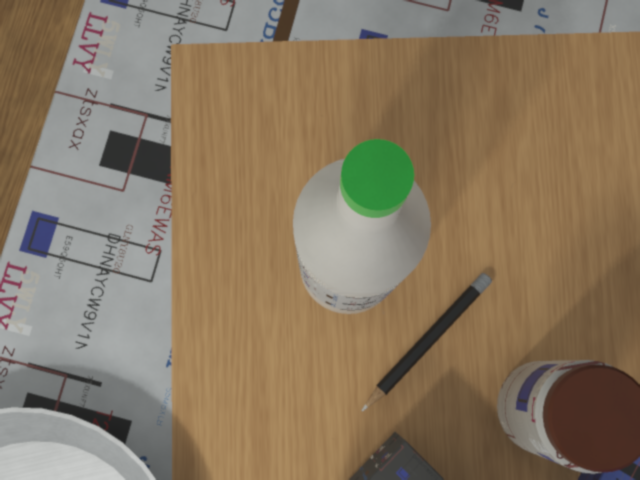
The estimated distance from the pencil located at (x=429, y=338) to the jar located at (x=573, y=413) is 148 millimetres.
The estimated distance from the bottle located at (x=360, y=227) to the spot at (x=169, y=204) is 298 millimetres.
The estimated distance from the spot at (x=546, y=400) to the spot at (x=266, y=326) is 223 millimetres.
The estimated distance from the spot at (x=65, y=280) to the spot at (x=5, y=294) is 47 millimetres.
